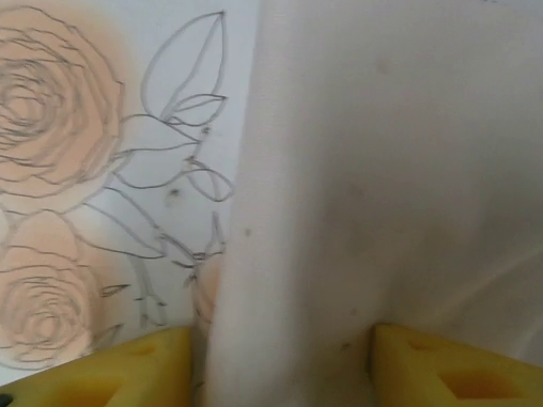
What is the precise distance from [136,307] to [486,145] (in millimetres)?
89

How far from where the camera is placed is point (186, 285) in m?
0.093

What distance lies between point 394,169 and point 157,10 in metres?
0.061

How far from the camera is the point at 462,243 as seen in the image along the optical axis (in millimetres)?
101

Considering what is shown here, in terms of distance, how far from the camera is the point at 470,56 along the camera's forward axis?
95 mm

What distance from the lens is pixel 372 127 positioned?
3.66 inches

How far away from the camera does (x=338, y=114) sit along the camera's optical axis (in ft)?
0.299

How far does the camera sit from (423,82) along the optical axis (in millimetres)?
94

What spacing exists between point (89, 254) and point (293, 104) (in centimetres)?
5.4

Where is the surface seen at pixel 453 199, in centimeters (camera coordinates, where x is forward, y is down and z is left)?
(9.8, -0.1, -4.3)

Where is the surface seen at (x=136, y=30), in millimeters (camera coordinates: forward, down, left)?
(83, -35, 27)

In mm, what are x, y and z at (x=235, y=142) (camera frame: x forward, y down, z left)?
(90, -13, 8)

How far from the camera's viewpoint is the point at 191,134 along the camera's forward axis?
88 millimetres

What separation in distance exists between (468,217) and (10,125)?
10.2 cm

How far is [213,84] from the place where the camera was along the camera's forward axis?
0.287 feet

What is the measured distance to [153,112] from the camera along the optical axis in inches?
3.38

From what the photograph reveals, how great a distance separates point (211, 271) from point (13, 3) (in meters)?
0.066

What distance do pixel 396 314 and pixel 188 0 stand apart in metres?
0.085
